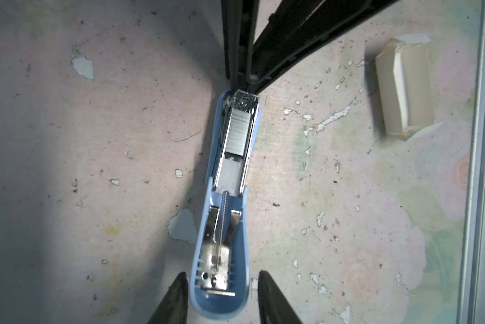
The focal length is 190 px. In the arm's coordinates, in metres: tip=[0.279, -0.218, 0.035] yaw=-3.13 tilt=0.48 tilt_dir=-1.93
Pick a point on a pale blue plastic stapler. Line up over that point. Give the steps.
Pale blue plastic stapler: pixel (224, 209)
Where the gripper would land: (220, 280)
Error right in the image: about 0.003 m
Error up in the image: about 0.031 m
Image right, in the arm's axes = (cos(yaw), sin(yaw)) = (cos(-3.13), sin(-3.13)) = (-1.000, -0.012)
Image up, in the arm's axes = (-sin(yaw), cos(yaw)) = (0.012, -1.000)
Move = error right * image right + error up * image up = 0.003 * (-1.000, -0.012) + 0.031 * (0.012, -1.000) = (-0.003, -0.031) m
Goal = tip + move = (0.279, -0.218) + (-0.003, -0.031) = (0.276, -0.249) m
Length of the move = sqrt((-0.003)^2 + (-0.031)^2) = 0.031 m
Lined up before the move (within 0.02 m)? 0.031 >= 0.02, so no
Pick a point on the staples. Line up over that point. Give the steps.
Staples: pixel (238, 131)
Where the gripper would land: (220, 280)
Error right in the image: about 0.014 m
Error up in the image: about 0.071 m
Image right, in the arm's axes = (cos(yaw), sin(yaw)) = (cos(-3.13), sin(-3.13)) = (-1.000, -0.012)
Image up, in the arm's axes = (-sin(yaw), cos(yaw)) = (0.012, -1.000)
Move = error right * image right + error up * image up = 0.014 * (-1.000, -0.012) + 0.071 * (0.012, -1.000) = (-0.013, -0.071) m
Goal = tip + move = (0.279, -0.218) + (-0.013, -0.071) = (0.266, -0.289) m
Length of the move = sqrt((-0.013)^2 + (-0.071)^2) = 0.072 m
Lined up before the move (within 0.02 m)? 0.072 >= 0.02, so no
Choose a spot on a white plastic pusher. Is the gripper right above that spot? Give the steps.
White plastic pusher: pixel (229, 177)
Where the gripper would land: (220, 280)
Error right in the image: about 0.009 m
Error up in the image: about 0.047 m
Image right, in the arm's axes = (cos(yaw), sin(yaw)) = (cos(-3.13), sin(-3.13)) = (-1.000, -0.012)
Image up, in the arm's axes = (-sin(yaw), cos(yaw)) = (0.012, -1.000)
Move = error right * image right + error up * image up = 0.009 * (-1.000, -0.012) + 0.047 * (0.012, -1.000) = (-0.008, -0.047) m
Goal = tip + move = (0.279, -0.218) + (-0.008, -0.047) = (0.271, -0.265) m
Length of the move = sqrt((-0.008)^2 + (-0.047)^2) = 0.048 m
Lined up (within 0.02 m)? 0.048 >= 0.02, so no
